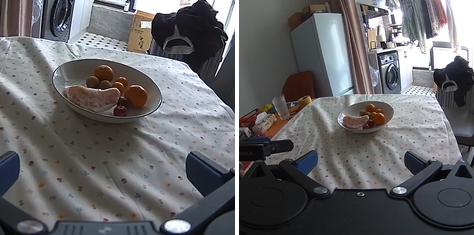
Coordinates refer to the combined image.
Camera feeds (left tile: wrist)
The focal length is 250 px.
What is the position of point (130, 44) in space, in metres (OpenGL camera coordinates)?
(0.144, 0.788, -2.644)

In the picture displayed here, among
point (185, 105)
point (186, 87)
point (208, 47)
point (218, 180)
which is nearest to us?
point (218, 180)

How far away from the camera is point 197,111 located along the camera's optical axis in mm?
520

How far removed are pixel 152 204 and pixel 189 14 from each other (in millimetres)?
1291

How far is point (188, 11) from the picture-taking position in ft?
4.367

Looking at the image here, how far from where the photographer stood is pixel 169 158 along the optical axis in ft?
1.272

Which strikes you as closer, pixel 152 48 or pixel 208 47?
pixel 208 47

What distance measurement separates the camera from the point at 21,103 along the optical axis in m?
0.395

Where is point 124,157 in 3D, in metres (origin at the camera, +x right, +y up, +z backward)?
(0.011, -0.059, -0.372)

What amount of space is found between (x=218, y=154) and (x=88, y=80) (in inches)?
11.09

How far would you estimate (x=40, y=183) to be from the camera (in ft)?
0.967

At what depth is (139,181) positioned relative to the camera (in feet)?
1.107

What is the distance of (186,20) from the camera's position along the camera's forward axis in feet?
4.274

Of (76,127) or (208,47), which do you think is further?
(208,47)

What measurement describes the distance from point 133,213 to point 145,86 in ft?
0.923

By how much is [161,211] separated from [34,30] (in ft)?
5.521

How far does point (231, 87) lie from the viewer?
121.4cm

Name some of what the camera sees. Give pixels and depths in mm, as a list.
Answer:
- peeled pomelo wedge [93,98]: 423 mm
- large orange [136,96]: 454 mm
